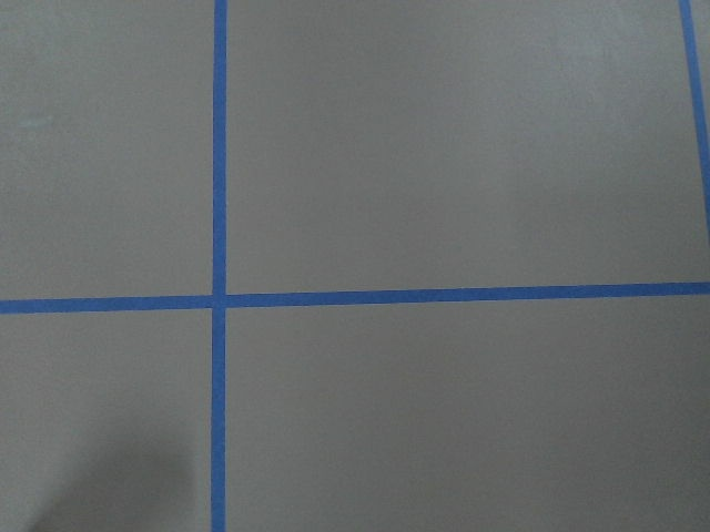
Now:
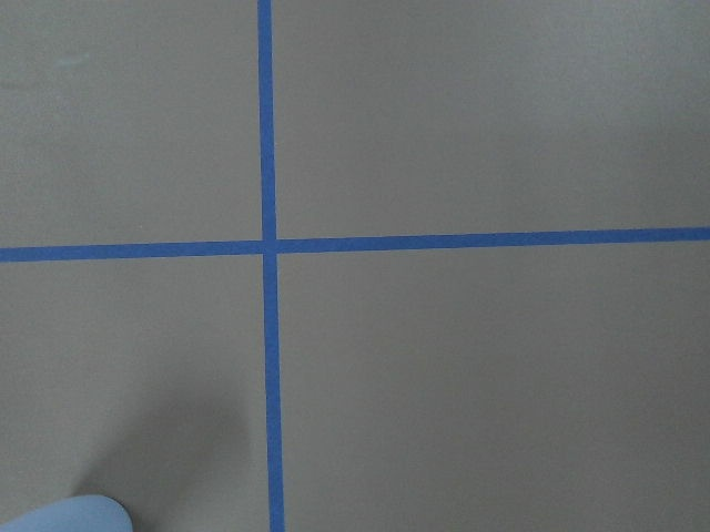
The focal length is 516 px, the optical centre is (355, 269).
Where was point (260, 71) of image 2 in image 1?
[214, 135]
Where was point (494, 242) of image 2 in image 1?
[431, 298]
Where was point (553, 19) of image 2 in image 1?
[490, 89]
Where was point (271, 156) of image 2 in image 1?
[222, 215]
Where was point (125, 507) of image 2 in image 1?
out of view
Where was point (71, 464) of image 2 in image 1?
[22, 511]
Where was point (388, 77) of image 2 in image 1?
[335, 141]
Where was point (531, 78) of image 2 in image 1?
[469, 144]
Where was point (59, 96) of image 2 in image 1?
[21, 156]
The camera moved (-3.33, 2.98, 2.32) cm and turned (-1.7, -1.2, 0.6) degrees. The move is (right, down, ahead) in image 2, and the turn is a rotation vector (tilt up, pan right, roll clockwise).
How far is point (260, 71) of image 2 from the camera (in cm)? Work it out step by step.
Match in image 1: (214, 135)
Lens distortion: small
Without the rotation = (214, 135) rotated by (1.7, 1.2, -0.6) degrees = (223, 121)
Parallax in y = 121 - 71 = 50 px
Pixels from centre = 121 - 269 = -148 px
Depth = (focal length · move down - pixels from centre · move ahead) / parallax = (516 · 2.98 - (-148) · 2.32) / 50 = (1537.68 - (-343.36)) / 50 = 1881.04 / 50 = 37.6 cm
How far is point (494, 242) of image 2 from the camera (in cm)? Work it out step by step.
Match in image 1: (431, 298)
Lens distortion: small
Without the rotation = (431, 298) rotated by (1.7, 1.2, -0.6) degrees = (442, 282)
Parallax in x = 442 - 494 = -52 px
Pixels from centre = 442 - 355 = 87 px
Depth = (focal length · move right - pixels from centre · move ahead) / parallax = (516 · (-3.33) - 87 · 2.32) / (-52) = (-1718.28 - 201.84) / (-52) = -1920.12 / (-52) = 36.9 cm
